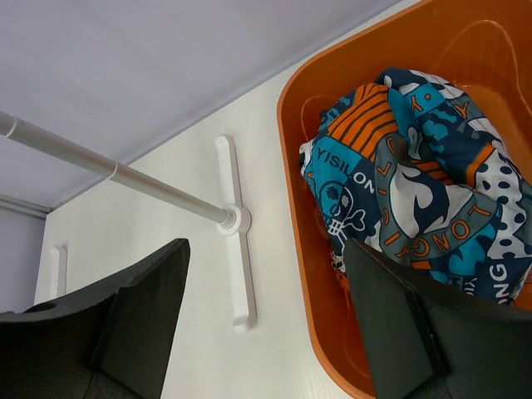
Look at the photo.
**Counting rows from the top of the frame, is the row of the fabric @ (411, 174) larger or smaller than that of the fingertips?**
smaller

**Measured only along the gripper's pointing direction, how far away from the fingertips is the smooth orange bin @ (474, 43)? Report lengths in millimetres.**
303

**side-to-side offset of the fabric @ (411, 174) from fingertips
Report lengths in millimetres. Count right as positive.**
131

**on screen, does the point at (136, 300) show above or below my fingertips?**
below

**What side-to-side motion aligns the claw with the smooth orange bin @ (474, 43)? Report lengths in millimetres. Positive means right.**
242

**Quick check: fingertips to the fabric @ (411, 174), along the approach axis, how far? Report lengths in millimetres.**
129

